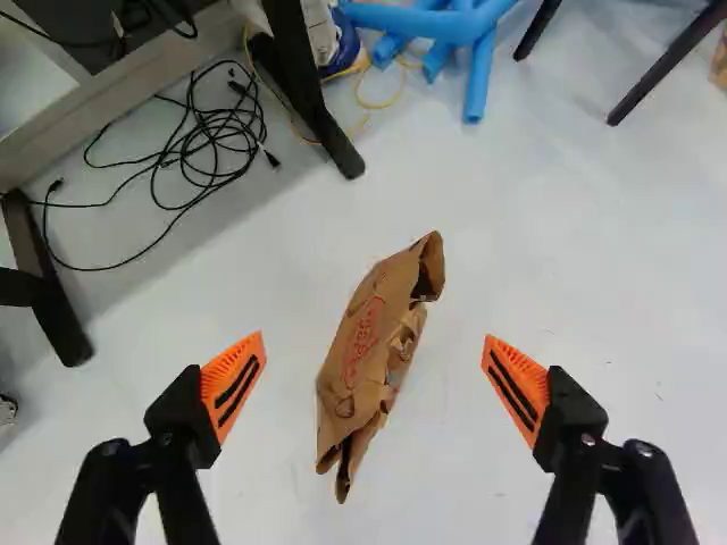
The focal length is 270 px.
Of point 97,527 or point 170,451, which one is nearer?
point 97,527

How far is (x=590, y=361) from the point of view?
0.683 m

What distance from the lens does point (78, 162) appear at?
803mm

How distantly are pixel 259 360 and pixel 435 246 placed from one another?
30.0 cm

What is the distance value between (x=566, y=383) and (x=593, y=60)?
1224mm

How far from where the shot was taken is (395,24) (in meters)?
0.741

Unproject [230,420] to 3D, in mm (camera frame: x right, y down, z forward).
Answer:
(-72, 69, 136)

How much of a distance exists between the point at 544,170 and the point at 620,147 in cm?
25.9

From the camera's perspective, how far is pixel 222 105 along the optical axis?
0.827 meters

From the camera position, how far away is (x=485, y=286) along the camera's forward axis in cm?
71.8

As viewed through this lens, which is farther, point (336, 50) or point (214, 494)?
point (336, 50)

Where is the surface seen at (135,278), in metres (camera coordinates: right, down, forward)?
(-0.654, -0.016, 0.736)

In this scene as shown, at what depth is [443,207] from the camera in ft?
2.484

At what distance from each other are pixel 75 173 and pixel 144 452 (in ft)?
3.786

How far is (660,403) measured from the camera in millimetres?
664

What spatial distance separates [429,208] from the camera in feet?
2.483

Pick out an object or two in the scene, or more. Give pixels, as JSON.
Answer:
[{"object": "crumpled bag", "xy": [366, 353]}]

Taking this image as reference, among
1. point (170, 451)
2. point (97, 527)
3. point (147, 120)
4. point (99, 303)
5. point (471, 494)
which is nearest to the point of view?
point (97, 527)
